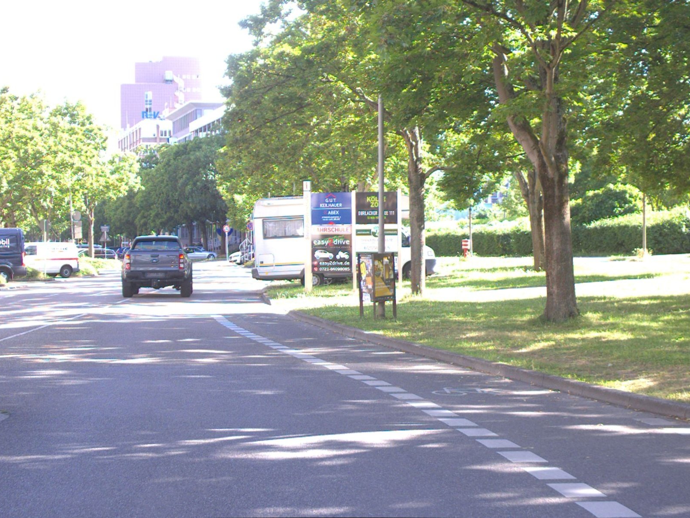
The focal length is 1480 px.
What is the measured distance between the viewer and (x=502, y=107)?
2612cm

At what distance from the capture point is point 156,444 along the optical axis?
36.7ft

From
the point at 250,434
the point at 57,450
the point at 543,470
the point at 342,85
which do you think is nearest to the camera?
the point at 543,470

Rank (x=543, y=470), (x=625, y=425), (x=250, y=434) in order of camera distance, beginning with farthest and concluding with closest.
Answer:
(x=625, y=425)
(x=250, y=434)
(x=543, y=470)

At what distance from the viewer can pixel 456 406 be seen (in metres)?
14.1

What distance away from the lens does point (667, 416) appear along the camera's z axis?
13.5m

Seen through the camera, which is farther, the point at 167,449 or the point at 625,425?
the point at 625,425

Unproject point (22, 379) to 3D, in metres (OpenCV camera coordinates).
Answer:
(-3.60, 1.33, 16.44)

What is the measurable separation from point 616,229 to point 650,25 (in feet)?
130

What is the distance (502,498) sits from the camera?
29.2ft

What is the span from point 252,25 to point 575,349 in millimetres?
27046

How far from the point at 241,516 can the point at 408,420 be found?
15.5ft

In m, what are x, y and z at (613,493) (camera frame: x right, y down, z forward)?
(1.66, 1.44, 9.20)

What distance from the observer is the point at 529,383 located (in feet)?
54.5

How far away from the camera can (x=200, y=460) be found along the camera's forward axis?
1046 cm

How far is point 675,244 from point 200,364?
4827 centimetres

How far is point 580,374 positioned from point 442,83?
928 centimetres

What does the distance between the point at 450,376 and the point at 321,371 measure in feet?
5.09

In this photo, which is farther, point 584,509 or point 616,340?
point 616,340

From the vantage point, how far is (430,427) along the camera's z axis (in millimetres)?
12474

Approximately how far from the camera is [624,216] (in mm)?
71570

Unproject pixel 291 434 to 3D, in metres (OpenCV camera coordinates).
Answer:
(-0.43, 1.41, 11.94)
